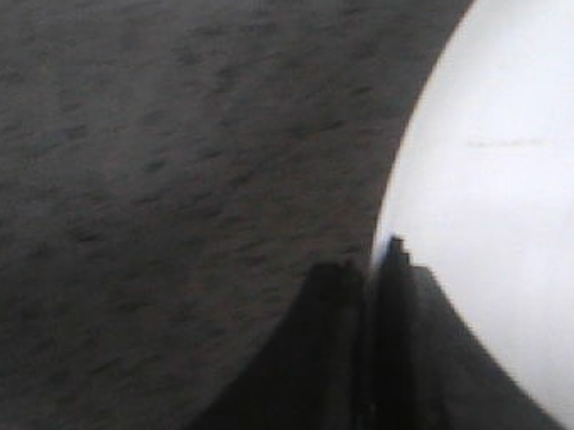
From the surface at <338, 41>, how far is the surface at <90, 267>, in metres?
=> 0.086 metres
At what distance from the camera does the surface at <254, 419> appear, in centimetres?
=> 8.1 centimetres
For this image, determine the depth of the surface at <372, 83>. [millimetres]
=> 223 millimetres
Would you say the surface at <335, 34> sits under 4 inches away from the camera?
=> No
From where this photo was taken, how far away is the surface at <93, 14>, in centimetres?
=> 20.7 centimetres
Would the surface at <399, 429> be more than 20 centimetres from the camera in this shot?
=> No
